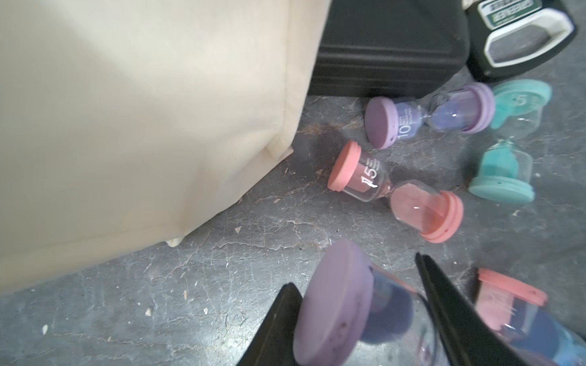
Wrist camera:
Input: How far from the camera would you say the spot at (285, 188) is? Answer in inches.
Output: 8.2 inches
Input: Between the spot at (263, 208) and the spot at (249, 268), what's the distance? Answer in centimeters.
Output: 4.9 centimeters
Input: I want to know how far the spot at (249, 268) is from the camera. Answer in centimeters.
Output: 19.3 centimeters
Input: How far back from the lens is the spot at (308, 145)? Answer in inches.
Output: 8.7 inches
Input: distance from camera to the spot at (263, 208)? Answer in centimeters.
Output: 20.0 centimeters
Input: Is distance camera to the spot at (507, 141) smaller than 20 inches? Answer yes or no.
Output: yes
